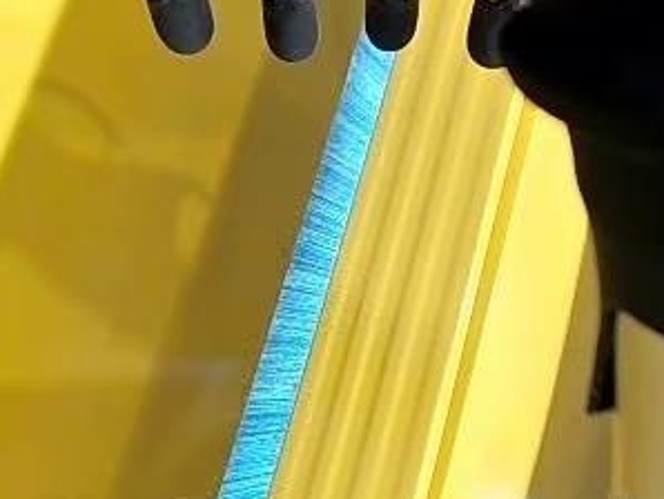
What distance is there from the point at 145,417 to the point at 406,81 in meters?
0.391

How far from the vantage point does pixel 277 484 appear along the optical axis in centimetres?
21.1

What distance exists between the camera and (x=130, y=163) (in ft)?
1.567

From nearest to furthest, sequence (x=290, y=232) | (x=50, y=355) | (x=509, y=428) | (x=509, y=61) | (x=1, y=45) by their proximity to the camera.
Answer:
1. (x=509, y=61)
2. (x=509, y=428)
3. (x=1, y=45)
4. (x=50, y=355)
5. (x=290, y=232)

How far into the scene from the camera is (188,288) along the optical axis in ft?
1.779

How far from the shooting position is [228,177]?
0.560m

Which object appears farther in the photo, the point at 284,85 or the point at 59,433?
the point at 284,85

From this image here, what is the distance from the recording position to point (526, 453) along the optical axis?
22.9cm

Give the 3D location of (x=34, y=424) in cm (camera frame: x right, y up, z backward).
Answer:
(-18.8, -10.9, -45.0)

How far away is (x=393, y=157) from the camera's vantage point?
216 millimetres

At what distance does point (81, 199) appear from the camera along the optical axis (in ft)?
1.478

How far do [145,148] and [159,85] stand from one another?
46 mm

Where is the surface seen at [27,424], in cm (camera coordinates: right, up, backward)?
(-19.0, -10.8, -44.5)

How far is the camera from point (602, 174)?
0.203ft

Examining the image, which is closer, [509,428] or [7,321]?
[509,428]

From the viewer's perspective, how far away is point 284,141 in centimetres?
61.7

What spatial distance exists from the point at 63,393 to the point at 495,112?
0.370 metres

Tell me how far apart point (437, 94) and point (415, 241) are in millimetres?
46

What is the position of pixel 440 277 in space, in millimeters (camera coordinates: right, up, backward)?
(30, -8, -197)

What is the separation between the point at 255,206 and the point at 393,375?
0.413m

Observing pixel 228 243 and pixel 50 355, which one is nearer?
pixel 50 355

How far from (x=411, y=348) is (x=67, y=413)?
0.344 meters

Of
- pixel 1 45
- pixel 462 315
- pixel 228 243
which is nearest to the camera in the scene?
pixel 462 315
